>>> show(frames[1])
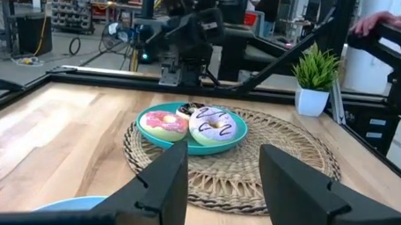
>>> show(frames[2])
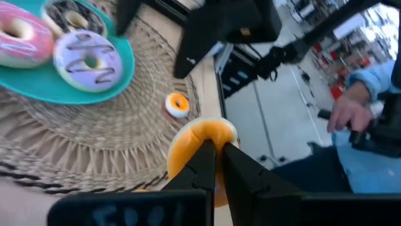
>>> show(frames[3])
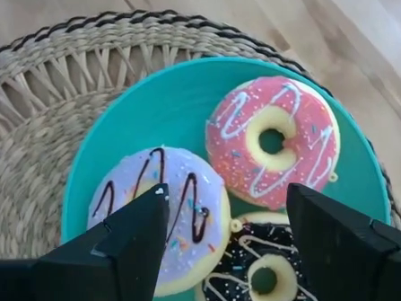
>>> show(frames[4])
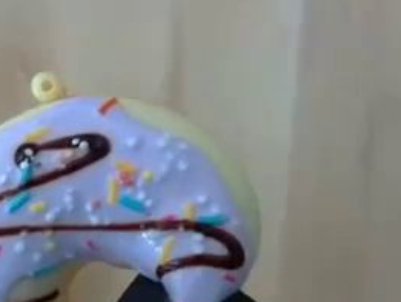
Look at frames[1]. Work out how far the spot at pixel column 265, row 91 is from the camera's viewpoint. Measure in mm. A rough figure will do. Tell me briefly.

650mm or so.

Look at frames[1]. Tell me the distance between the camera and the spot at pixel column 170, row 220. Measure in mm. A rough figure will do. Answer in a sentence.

It's about 69mm away.

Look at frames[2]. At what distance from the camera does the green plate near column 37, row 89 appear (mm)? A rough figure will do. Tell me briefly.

247mm, roughly.

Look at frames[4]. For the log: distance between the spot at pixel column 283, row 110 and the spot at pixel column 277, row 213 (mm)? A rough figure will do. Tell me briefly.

About 40mm.

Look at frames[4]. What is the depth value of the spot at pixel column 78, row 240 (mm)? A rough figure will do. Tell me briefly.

Roughly 93mm from the viewpoint.

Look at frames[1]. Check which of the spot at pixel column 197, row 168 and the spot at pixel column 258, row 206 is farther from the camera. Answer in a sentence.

My answer is the spot at pixel column 197, row 168.

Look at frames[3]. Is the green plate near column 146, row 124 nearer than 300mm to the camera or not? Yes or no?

Yes.

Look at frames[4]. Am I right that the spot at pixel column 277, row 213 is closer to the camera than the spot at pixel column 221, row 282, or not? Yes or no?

No.

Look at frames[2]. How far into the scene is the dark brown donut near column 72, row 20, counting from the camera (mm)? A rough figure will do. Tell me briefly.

298mm from the camera.

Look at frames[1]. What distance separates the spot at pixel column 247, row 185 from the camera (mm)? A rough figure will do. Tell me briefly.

Depth: 356mm.

